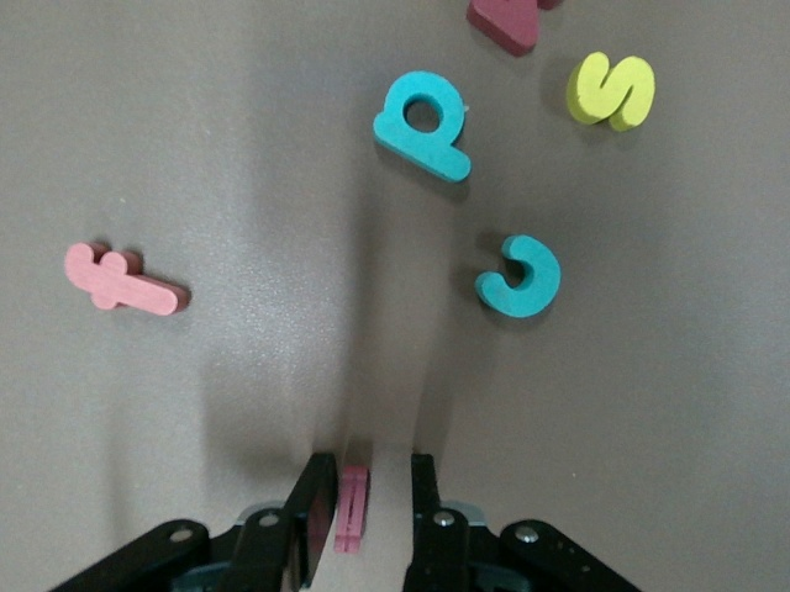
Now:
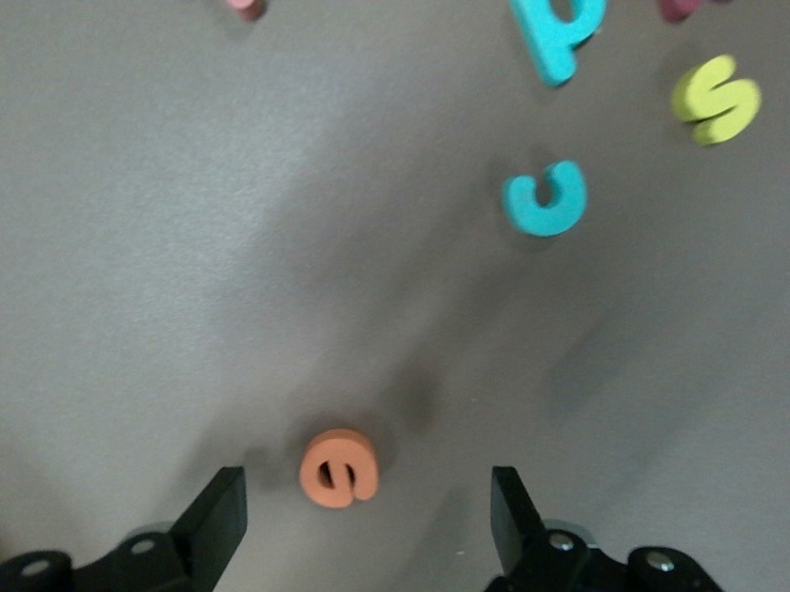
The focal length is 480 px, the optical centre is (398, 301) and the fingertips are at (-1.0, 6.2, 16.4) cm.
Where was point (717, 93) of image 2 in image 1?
[608, 85]
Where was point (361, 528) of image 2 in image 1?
out of view
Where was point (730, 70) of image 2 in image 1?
[606, 61]
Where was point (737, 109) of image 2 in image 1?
[635, 87]
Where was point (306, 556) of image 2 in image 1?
out of view
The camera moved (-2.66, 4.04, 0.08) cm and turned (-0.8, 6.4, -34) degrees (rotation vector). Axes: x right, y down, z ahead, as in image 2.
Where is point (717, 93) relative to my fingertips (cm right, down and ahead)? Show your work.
Same point in image 1: (608, 85)
Lens distortion: small
With the camera's turn undone = (608, 85) rotated by (0.8, -6.4, 34) degrees = (631, 221)
Disparity in y = 221 - 93 = 128 px
Pixels from centre = 221 - 301 = -80 px
Depth = (focal length * move down - pixels from centre * move ahead) / disparity = (480 * 4.04 - (-80) * 0.08) / 128 = (1939.2 - (-6.4)) / 128 = 1945.6 / 128 = 15.2 cm
Right of the camera ≈ 10.2 cm
Down from the camera ≈ -6.7 cm
From the fingertips = (right, down, depth) - fingertips = (10.2, -6.7, 15.2) - (-1.0, 6.2, 16.4) = (11.2, -12.9, -1.2) cm
Is that point where the fingertips would close? no
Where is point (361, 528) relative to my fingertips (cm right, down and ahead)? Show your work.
Same point in image 1: out of view, so can't triangulate
Depth by eye ≈ 16.9 cm
Right of the camera = (x - centre x) * depth / focal length = (361 - 398) * 16.9 / 480 = -1.3 cm
Down from the camera = (y - centre y) * depth / focal length = (528 - 301) * 16.9 / 480 = 8.0 cm
From the fingertips = (right, down, depth) - fingertips = (-1.3, 8.0, 16.9) - (-1.0, 6.2, 16.4) = (-0.3, 1.8, 0.5) cm
Is that point where the fingertips would close? no
